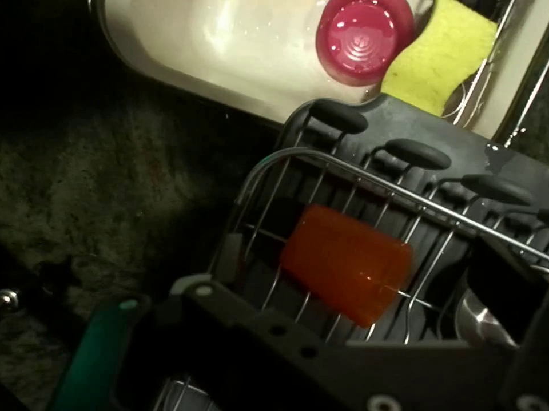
Q: Estimate how far from the lens the orange cup at (346, 259) is. (Unit: m)
A: 0.311
Q: Teleop here, how wide is the orange cup at (346, 259) so I can set the jaws, in m?
A: 0.089
Q: How distant is the orange cup at (346, 259) from the dark table at (148, 177), in m?
A: 0.223
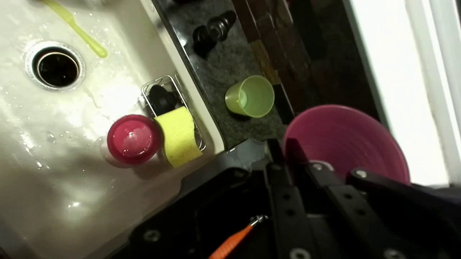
Q: Estimate how far from the lens the red-pink bowl at (133, 140) is. (Unit: m)
A: 0.655
Q: Teleop here, how wide is the yellow sponge at (179, 136) so I can set the jaws, in m?
A: 0.069
Q: How distant is the red-pink bowl at (133, 140) from the yellow sponge at (179, 136), in m?
A: 0.166
